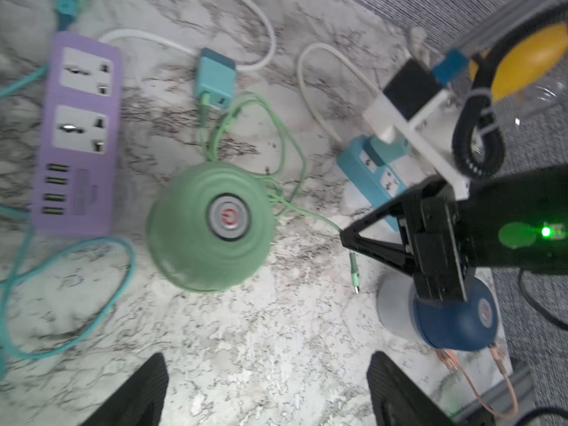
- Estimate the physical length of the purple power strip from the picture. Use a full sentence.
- The length of the purple power strip is about 0.153 m.
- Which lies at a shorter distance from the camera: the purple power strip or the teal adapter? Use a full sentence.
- In this photo, of the purple power strip and the teal adapter, the one closer to the camera is the purple power strip.
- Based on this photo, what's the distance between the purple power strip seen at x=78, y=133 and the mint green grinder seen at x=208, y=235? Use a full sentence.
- The real-world distance between the purple power strip and the mint green grinder is approximately 0.141 m.
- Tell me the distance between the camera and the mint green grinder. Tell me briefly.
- The depth of the mint green grinder is 0.142 m.
